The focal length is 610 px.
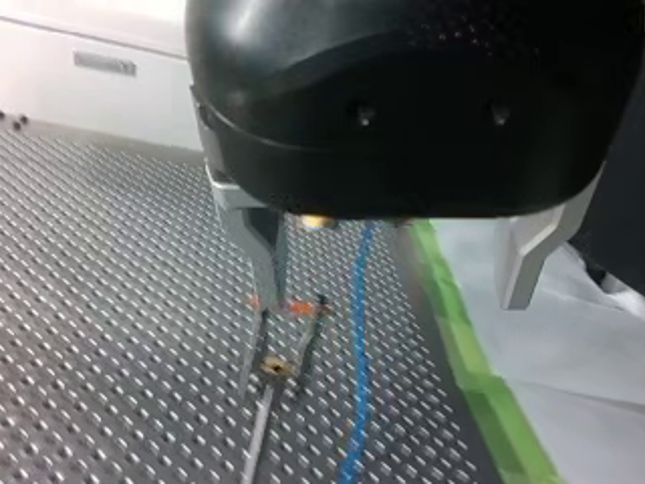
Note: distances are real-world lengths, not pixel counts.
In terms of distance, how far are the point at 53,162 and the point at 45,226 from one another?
167 millimetres

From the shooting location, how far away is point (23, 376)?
439mm

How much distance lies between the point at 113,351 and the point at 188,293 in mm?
110

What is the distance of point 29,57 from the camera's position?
1.229 m

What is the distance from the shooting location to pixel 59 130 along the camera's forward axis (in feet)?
2.827

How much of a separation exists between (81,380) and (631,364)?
1.844 ft

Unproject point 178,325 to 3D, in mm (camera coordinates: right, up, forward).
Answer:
(-124, -72, 532)

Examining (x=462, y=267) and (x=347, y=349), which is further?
(x=462, y=267)

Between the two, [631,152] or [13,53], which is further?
[13,53]

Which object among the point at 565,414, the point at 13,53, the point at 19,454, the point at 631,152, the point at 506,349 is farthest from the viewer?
the point at 13,53

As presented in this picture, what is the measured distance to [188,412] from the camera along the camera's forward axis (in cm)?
44.2

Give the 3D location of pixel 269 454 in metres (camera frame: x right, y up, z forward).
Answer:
(-0.037, -0.147, 0.422)

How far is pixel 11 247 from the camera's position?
0.582 metres

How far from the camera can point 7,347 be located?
461mm

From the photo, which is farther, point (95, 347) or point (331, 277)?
point (331, 277)

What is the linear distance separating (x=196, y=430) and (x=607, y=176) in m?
0.734

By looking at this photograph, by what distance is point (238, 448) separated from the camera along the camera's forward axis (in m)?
0.419

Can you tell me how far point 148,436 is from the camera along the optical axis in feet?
1.351

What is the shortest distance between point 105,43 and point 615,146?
960 mm

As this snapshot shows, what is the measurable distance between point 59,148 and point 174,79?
52.8cm

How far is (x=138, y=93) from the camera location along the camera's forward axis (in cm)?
128.5

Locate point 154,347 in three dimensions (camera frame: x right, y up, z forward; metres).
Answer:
(-0.135, -0.085, 0.497)

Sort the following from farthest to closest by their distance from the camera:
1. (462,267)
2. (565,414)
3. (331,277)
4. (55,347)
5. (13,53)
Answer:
(13,53) > (462,267) > (331,277) > (565,414) > (55,347)
